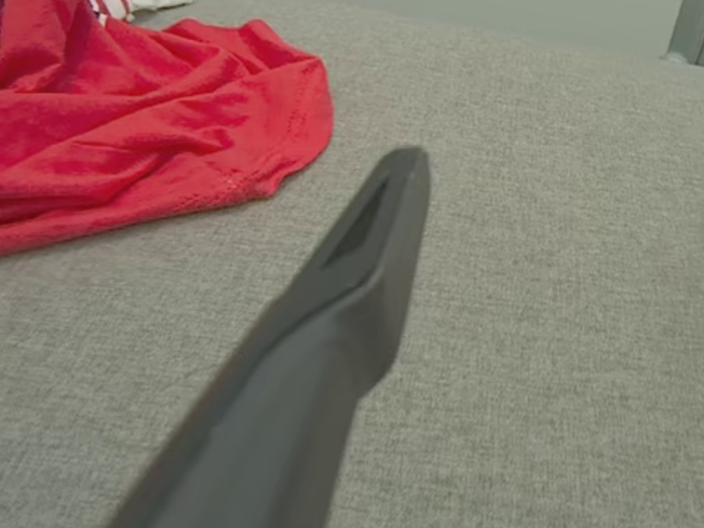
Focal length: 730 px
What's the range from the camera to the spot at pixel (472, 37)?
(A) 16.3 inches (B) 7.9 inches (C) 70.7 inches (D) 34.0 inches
(A) 16.3 inches

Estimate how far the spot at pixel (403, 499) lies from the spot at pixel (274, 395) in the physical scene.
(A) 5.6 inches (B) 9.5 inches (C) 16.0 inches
(A) 5.6 inches

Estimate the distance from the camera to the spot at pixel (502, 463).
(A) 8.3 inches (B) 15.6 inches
(A) 8.3 inches

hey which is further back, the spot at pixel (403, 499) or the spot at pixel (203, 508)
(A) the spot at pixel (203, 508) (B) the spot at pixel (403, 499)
(B) the spot at pixel (403, 499)

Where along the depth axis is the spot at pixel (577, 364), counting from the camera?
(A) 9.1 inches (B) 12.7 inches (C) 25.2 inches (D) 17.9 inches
(A) 9.1 inches

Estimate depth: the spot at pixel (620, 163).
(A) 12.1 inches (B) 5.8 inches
(A) 12.1 inches

